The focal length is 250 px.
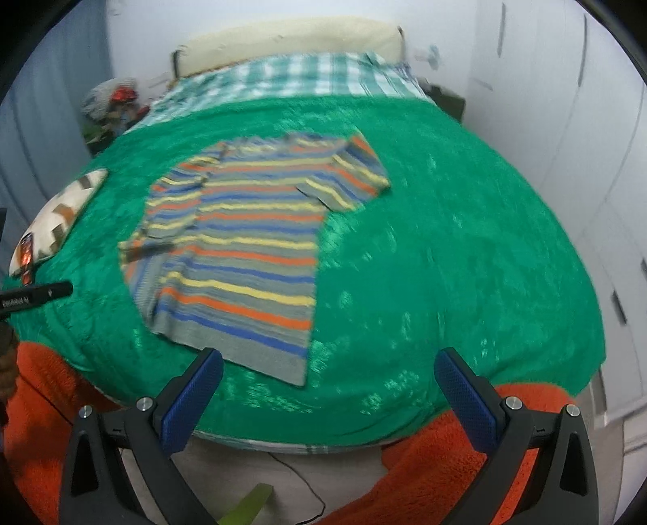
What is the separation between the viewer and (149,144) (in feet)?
2.14

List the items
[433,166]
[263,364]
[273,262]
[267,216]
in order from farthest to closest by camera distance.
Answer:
[433,166] > [267,216] > [273,262] > [263,364]

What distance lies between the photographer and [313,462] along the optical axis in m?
0.51

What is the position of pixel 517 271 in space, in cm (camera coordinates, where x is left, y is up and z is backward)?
(-28.9, 0.9, -29.7)

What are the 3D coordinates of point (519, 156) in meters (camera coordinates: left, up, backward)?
(-1.168, 0.738, -1.045)

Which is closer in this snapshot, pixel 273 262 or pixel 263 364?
pixel 263 364

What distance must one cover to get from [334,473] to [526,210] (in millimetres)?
752

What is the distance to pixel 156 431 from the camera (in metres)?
0.06

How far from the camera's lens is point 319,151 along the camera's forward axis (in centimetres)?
49.1

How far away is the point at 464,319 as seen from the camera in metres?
0.26

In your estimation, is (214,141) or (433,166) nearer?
(433,166)

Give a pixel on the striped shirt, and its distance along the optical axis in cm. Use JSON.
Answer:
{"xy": [238, 250], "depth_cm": 31.7}

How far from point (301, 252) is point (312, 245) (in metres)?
0.02

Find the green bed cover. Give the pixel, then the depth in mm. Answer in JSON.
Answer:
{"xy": [445, 250], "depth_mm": 319}

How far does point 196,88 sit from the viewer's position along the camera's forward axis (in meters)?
1.11

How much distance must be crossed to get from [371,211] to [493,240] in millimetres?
204

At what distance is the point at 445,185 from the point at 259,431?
1.634ft

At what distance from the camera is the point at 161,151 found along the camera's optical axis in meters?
0.58

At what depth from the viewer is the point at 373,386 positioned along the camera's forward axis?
9.19 inches

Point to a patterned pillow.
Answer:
[60,209]
